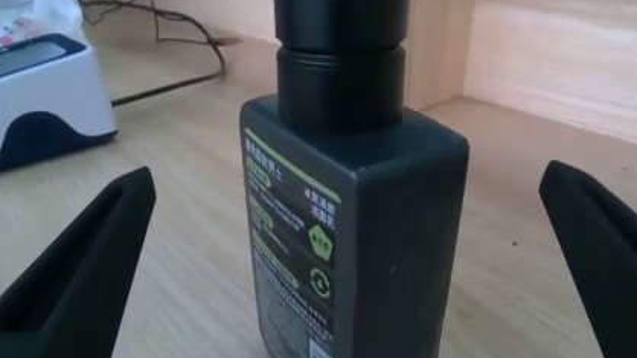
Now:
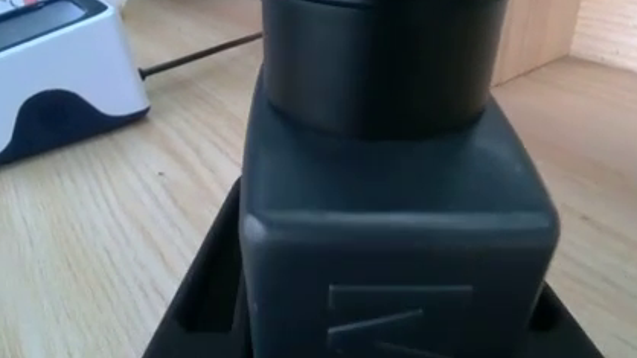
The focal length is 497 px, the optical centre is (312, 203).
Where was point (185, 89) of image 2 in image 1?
[147, 118]
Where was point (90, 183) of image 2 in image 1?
[70, 188]
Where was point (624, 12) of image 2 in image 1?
[498, 64]
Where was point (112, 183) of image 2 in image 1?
[89, 188]
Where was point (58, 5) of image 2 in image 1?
[41, 44]
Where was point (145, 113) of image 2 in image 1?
[113, 135]
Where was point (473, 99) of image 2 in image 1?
on the gripper
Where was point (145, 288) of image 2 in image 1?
hidden
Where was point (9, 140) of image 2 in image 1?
out of view
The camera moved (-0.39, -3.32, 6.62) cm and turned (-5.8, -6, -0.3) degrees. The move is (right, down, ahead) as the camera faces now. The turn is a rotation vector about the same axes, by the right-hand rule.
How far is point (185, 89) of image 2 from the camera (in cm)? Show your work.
In image 1: (147, 118)
Lens distortion: small
Corrected for the turn = (147, 118) rotated by (5.8, 6, 0.3) degrees = (201, 68)
Parallax in y = 68 − 89 = -21 px
Pixels from centre = 68 − 203 = -135 px
Depth = (focal length × move down − pixels from centre × move ahead) / parallax = (497 × (-3.32) − (-135) × 6.62) / (-21) = (-1650.04 − (-893.7)) / (-21) = -756.34 / (-21) = 36.0 cm
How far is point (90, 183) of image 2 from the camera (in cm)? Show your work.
In image 1: (70, 188)
Lens distortion: small
Corrected for the turn = (70, 188) rotated by (5.8, 6, 0.3) degrees = (130, 138)
Parallax in y = 138 − 183 = -45 px
Pixels from centre = 138 − 203 = -65 px
Depth = (focal length × move down − pixels from centre × move ahead) / parallax = (497 × (-3.32) − (-65) × 6.62) / (-45) = (-1650.04 − (-430.3)) / (-45) = -1219.74 / (-45) = 27.1 cm
